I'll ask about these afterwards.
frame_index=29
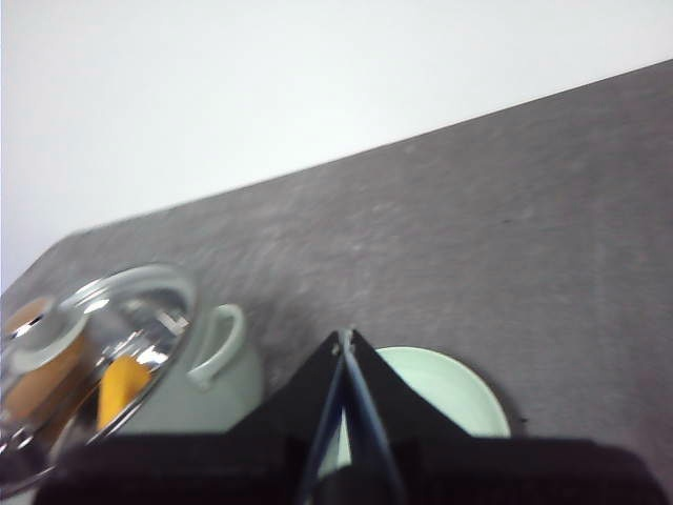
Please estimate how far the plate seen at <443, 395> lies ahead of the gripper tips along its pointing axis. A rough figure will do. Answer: 21 centimeters.
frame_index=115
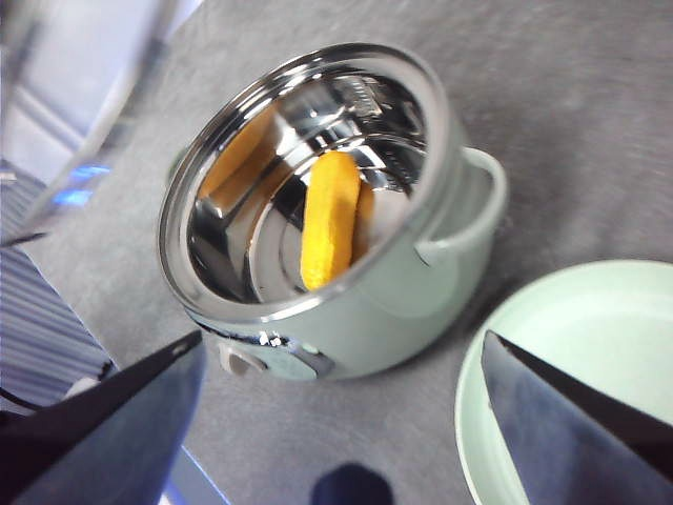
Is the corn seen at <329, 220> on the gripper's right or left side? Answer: Left.
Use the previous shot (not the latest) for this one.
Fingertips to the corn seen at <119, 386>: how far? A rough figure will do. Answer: 39 centimeters.
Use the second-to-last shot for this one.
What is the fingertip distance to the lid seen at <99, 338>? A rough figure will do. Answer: 44 centimeters.
